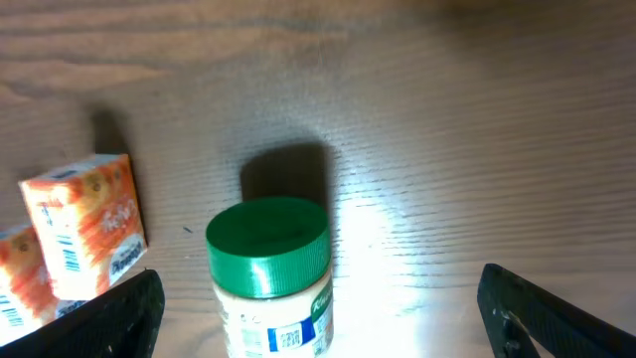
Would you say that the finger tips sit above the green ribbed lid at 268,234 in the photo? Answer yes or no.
No
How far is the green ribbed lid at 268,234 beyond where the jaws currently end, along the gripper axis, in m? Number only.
0.058
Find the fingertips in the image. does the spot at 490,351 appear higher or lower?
Lower
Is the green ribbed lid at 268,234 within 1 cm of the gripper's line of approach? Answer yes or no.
No
